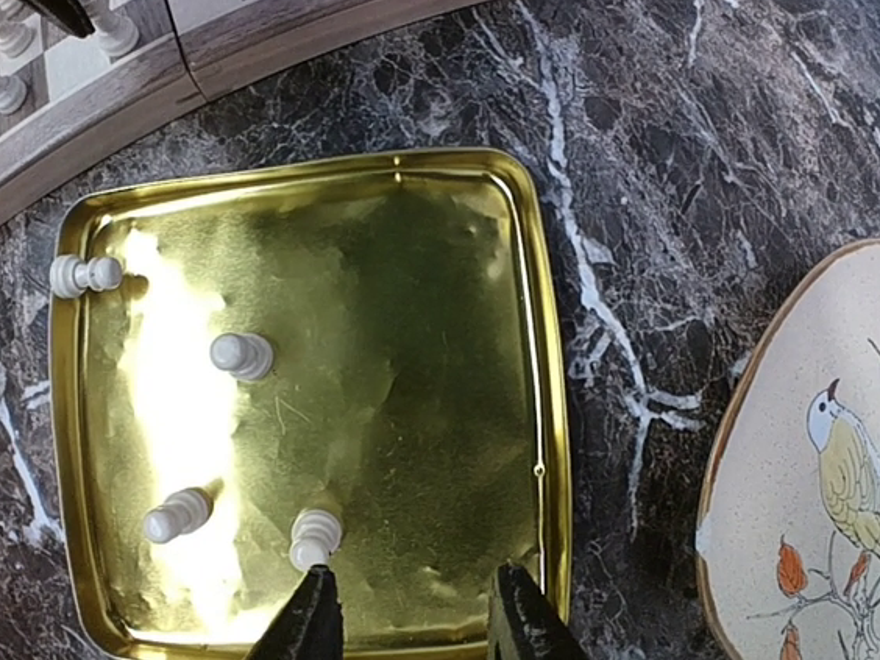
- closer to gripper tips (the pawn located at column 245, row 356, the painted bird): the pawn
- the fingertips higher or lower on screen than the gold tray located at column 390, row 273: lower
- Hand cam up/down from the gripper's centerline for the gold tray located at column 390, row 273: up
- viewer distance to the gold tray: 0.179 m
